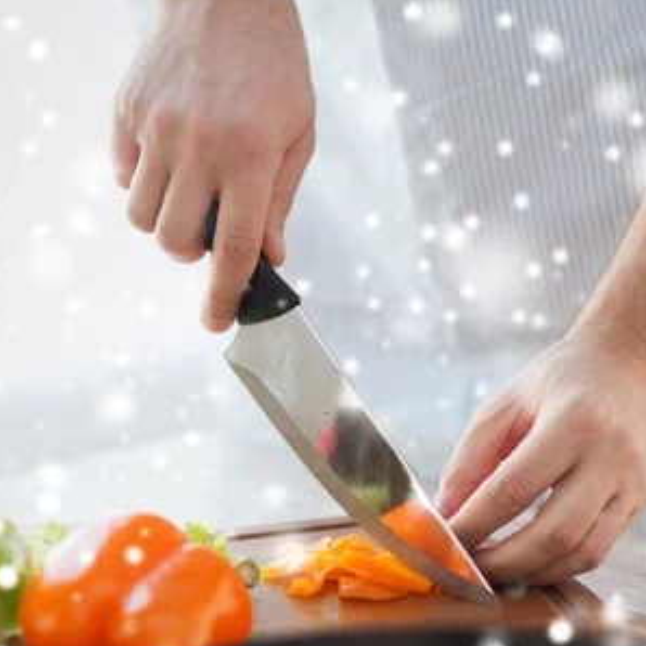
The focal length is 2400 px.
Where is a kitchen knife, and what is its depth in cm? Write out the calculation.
Pixel: (339, 434)
Endpoints: (204, 235), (482, 603)
Apparent size = √((482 − 204)² + (603 − 235)²) = 461 px
Actual size ≈ 26.2 cm
Distance = focal length × actual size / apparent size = 2400 × 26.2 / 461 = 136.4 cm
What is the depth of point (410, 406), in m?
1.743
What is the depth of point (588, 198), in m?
1.672
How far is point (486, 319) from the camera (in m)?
1.712
